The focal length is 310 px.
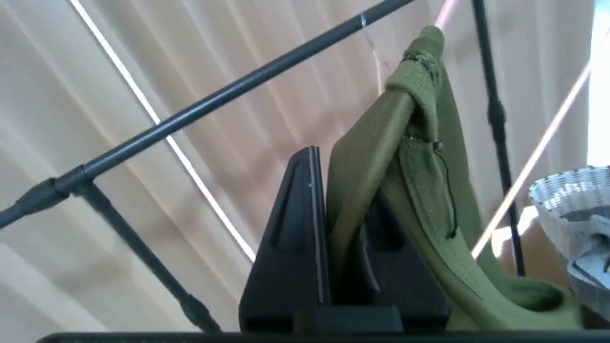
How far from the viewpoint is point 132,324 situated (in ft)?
2.71

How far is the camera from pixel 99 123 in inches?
26.26

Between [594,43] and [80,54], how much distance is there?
151.1 centimetres

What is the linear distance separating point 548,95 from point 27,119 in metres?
1.55

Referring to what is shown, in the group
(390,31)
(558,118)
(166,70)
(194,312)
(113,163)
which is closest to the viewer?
(113,163)

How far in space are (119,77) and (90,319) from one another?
0.59m

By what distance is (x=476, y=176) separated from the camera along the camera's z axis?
3.750 feet

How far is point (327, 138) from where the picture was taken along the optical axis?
862mm

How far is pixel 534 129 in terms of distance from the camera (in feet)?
3.87

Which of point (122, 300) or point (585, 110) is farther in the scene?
point (585, 110)

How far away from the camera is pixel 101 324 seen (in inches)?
30.57

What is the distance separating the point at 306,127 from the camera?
32.75 inches

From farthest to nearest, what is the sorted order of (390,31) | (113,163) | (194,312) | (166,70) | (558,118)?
(558,118), (390,31), (166,70), (194,312), (113,163)

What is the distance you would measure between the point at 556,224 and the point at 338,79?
2.250 feet

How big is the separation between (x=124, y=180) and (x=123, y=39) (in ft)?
1.01

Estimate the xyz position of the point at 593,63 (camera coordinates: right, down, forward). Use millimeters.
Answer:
(1040, -390, 1106)

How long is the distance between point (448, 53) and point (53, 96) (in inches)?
39.38

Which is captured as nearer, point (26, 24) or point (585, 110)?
point (26, 24)

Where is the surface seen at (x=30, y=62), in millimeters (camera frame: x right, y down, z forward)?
(-512, -209, 590)

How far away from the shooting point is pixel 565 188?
943mm

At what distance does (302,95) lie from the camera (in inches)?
31.60

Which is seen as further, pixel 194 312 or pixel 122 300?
pixel 122 300

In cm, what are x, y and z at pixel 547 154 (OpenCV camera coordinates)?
(100.7, -7.4, 126.9)
